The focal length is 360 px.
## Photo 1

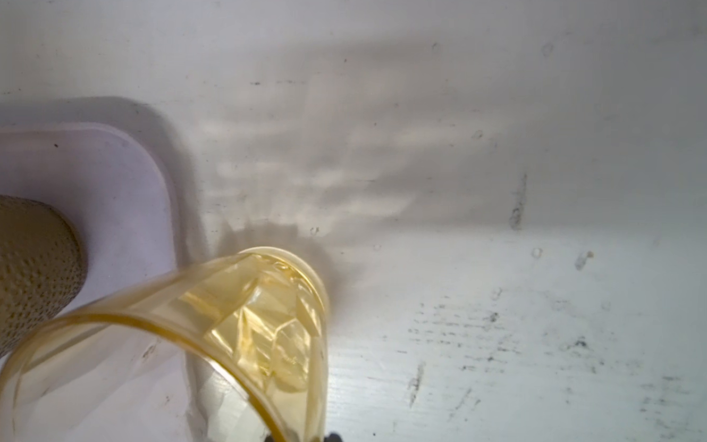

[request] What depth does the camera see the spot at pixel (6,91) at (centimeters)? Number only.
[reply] 14.9
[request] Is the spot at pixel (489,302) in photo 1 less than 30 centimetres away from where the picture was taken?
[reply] Yes.
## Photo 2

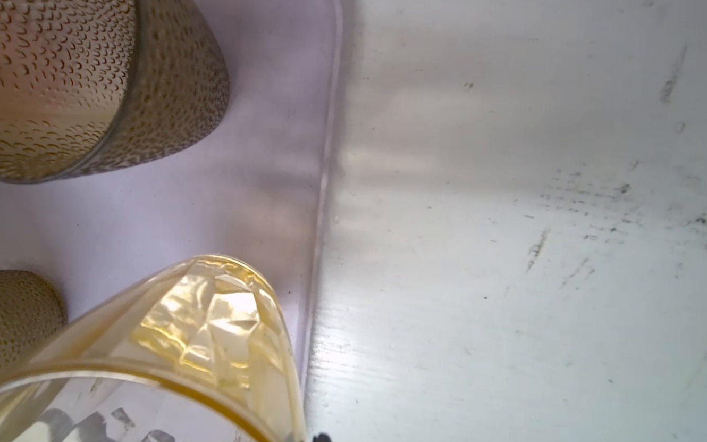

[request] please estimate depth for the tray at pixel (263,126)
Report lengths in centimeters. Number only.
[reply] 17.6
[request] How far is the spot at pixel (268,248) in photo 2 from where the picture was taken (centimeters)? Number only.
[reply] 18.5
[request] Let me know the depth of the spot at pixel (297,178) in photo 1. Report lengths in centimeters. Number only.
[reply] 15.4
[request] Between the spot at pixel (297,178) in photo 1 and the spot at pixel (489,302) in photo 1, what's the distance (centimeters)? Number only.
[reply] 9.6
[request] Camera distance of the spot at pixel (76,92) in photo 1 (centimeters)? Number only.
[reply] 14.9
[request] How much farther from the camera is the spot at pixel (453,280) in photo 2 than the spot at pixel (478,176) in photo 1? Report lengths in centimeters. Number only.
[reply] 3.6
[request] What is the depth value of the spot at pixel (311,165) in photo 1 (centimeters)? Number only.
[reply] 15.4
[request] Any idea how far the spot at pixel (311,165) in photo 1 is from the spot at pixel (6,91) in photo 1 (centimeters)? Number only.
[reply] 14.6
